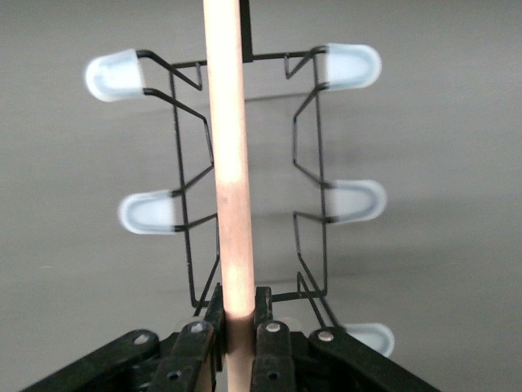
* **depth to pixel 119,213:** 42.0 centimeters.
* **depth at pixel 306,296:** 43.0 centimeters.
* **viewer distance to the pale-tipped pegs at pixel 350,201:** 15.6 centimeters.
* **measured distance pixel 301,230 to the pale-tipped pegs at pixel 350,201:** 26.5 centimeters.
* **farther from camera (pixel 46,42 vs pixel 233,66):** Pixel 46,42.
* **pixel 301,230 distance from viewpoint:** 41.8 centimeters.
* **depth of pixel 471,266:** 42.0 centimeters.
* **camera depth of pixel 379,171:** 40.4 centimeters.
